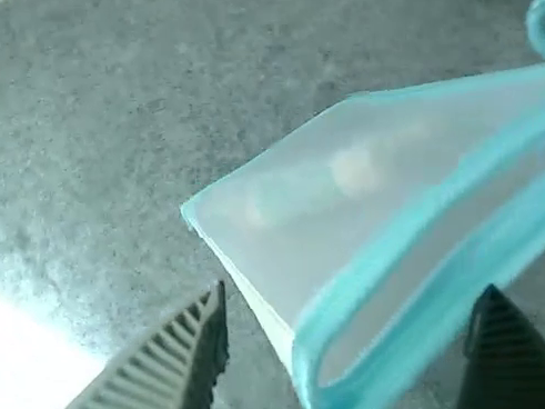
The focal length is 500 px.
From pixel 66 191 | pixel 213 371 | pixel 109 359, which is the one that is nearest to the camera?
pixel 213 371

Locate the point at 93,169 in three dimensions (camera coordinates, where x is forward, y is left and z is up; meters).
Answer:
(0.343, 0.121, 0.024)

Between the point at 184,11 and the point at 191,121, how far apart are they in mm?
96

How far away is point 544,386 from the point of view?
0.085m

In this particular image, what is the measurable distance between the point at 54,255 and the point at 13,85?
0.488 ft

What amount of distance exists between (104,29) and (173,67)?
72 mm

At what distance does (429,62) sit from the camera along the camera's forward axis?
1.035 feet

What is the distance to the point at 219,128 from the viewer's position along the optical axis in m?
0.333

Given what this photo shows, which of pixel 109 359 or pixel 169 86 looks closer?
pixel 109 359

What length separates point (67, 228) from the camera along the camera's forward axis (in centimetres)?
33.0

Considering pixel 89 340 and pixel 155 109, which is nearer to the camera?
pixel 89 340

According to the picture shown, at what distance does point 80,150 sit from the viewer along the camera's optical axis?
35.1cm

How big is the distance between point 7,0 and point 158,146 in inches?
8.24

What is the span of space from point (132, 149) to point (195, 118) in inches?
1.88

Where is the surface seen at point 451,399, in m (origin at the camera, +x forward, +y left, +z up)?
(0.243, -0.088, -0.096)

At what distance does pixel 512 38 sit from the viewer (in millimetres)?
308

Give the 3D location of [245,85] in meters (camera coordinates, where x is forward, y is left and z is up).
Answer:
(0.342, 0.018, 0.080)

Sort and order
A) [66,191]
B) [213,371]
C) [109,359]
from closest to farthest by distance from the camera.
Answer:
[213,371]
[109,359]
[66,191]

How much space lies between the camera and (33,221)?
33.8 cm

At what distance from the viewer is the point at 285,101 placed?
32.9 centimetres

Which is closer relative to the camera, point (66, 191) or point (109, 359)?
point (109, 359)

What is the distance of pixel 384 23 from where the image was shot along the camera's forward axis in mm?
334

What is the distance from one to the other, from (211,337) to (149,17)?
13.11 inches
